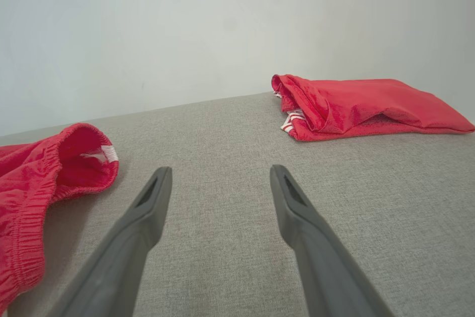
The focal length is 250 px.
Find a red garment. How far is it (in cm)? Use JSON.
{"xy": [351, 108], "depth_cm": 27.2}
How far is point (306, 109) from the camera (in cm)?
29.3
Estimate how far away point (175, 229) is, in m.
0.206
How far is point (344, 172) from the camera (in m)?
0.238
